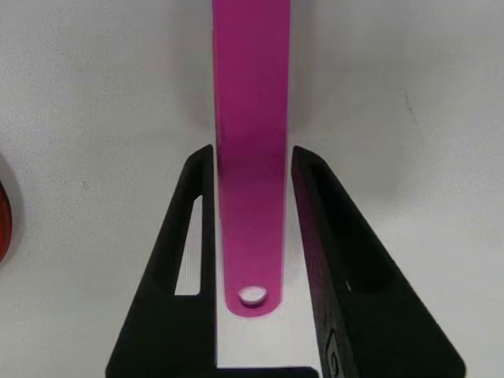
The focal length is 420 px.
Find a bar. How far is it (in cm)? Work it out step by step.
Location: (251, 77)
Edge pixels: (216, 132), (287, 132)
Size in pixels = 287 - 216 = 71 px
Actual size ≈ 1.9 cm
Distance = focal length × actual size / size in pixels = 420 × 1.9 / 71 = 11.2 cm
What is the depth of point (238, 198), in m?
0.118
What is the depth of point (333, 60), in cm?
12.1
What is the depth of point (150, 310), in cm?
7.6
